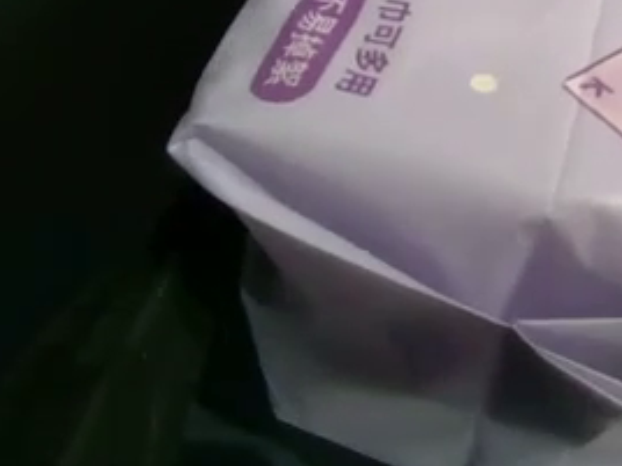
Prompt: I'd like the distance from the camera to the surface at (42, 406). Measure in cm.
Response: approx. 8.5cm

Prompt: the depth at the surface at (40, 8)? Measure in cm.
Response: approx. 23.9cm

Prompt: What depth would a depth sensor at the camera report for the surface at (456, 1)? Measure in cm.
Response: approx. 9.5cm

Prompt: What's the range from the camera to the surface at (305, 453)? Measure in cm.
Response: approx. 16.6cm

